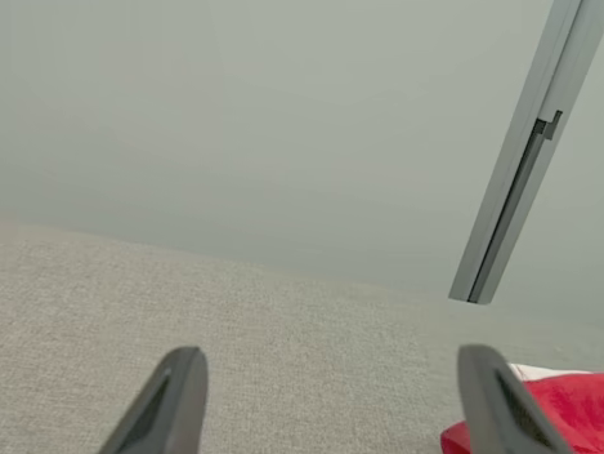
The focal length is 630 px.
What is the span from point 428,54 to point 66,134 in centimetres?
40.8

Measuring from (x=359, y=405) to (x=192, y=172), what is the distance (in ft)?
1.571

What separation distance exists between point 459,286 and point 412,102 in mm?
251

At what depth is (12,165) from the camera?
740 millimetres

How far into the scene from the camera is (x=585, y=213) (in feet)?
2.650

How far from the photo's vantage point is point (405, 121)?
0.751 metres

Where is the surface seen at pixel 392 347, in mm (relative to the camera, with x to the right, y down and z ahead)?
(58, 78, 400)

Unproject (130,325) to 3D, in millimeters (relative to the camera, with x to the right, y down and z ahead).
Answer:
(-98, 57, 366)

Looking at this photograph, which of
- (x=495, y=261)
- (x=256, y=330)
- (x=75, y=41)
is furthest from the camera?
(x=495, y=261)

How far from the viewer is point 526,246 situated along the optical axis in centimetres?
82.5

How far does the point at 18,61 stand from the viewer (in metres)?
0.701

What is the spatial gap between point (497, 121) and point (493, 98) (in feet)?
0.092

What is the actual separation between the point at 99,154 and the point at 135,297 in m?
0.380

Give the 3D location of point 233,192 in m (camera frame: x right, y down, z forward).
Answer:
(-0.079, -0.038, 0.766)

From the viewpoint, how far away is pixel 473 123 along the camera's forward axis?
75.5 cm

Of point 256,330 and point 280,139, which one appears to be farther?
point 280,139

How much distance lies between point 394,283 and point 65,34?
46.8 centimetres

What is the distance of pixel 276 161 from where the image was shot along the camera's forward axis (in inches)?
29.81

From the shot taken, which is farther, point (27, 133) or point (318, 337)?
point (27, 133)

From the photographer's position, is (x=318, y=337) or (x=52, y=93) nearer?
(x=318, y=337)

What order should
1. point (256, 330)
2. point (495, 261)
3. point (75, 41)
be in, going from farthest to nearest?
point (495, 261), point (75, 41), point (256, 330)

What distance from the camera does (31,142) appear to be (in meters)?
0.732

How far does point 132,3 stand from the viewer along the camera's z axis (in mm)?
692
